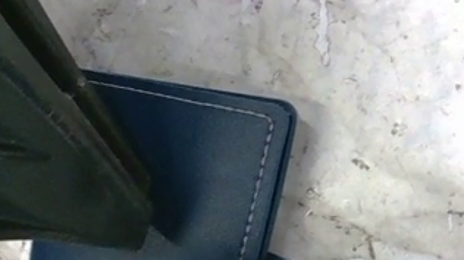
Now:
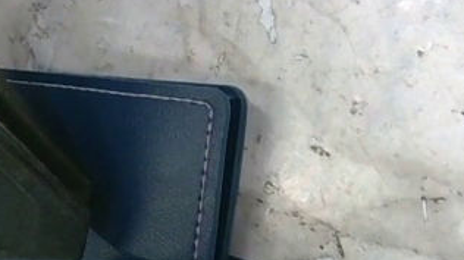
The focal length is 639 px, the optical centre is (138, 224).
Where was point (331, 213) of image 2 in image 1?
[365, 220]
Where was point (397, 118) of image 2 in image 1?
[432, 140]
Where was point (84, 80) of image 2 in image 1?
[151, 83]
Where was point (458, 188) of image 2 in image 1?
out of view
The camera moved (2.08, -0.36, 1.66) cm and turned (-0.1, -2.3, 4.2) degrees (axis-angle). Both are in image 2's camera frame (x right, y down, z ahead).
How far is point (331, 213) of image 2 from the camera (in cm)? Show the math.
Same point in image 1: (365, 220)
Lens distortion: small
Without the rotation = (365, 220) rotated by (0.1, 2.3, -4.2) degrees = (393, 201)
Disparity in x = 393 - 331 = 62 px
Pixels from centre = 393 - 138 = 255 px
Depth = (focal length * move right - pixels from centre * move ahead) / disparity = (639 * 2.08 - 255 * 1.66) / 62 = (1329.12 - 423.3) / 62 = 905.82 / 62 = 14.6 cm
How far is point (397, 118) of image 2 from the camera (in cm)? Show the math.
Same point in image 1: (432, 140)
Lens distortion: small
Without the rotation = (432, 140) rotated by (0.1, 2.3, -4.2) degrees = (457, 115)
Disparity in x = 457 - 397 = 60 px
Pixels from centre = 457 - 138 = 319 px
Depth = (focal length * move right - pixels from centre * move ahead) / disparity = (639 * 2.08 - 319 * 1.66) / 60 = (1329.12 - 529.54) / 60 = 799.58 / 60 = 13.3 cm
